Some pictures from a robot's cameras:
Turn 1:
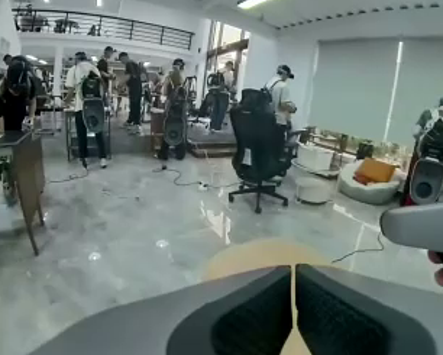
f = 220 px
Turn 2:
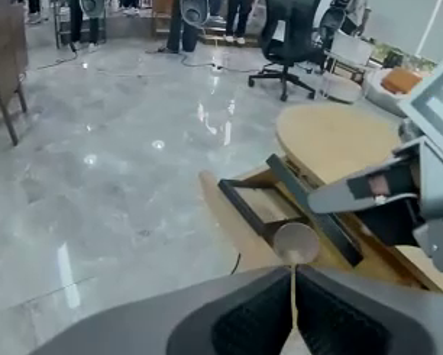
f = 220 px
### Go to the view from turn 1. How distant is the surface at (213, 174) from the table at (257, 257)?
About 2.3 meters

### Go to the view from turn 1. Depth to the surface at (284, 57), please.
About 4.2 meters

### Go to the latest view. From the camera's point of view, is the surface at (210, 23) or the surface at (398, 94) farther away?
The surface at (210, 23)

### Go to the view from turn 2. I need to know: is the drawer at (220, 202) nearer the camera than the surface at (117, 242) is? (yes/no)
Yes

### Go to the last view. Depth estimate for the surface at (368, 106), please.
About 2.0 meters

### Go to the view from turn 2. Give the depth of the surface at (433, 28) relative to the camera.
About 1.7 meters

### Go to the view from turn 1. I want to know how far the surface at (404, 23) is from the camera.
About 2.0 meters

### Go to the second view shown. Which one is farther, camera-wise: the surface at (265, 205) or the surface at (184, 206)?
The surface at (184, 206)

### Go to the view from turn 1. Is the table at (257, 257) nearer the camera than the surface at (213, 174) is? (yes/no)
Yes

